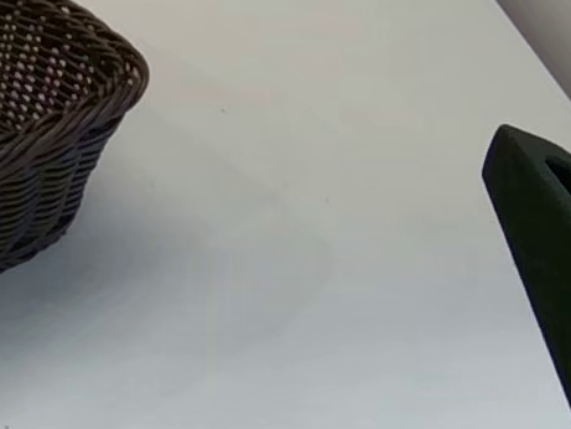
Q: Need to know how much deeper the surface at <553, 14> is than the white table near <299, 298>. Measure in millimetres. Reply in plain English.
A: The gap is 266 mm.
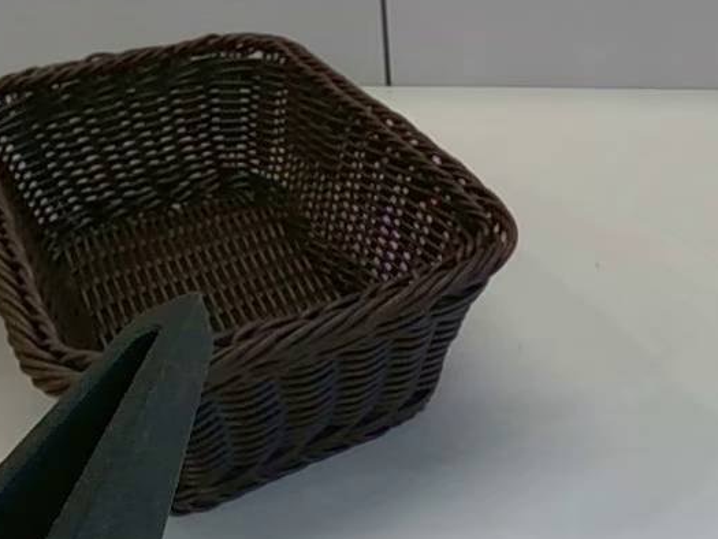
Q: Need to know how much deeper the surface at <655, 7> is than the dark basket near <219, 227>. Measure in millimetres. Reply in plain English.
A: The gap is 129 mm.
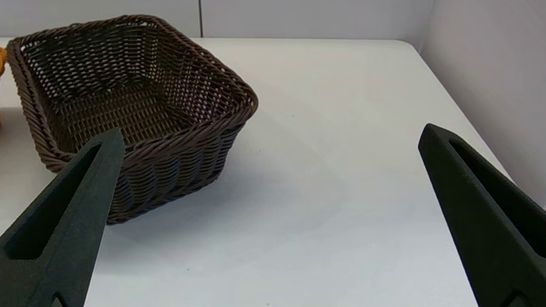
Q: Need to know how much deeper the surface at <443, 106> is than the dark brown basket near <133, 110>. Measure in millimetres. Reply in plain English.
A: The gap is 81 mm.
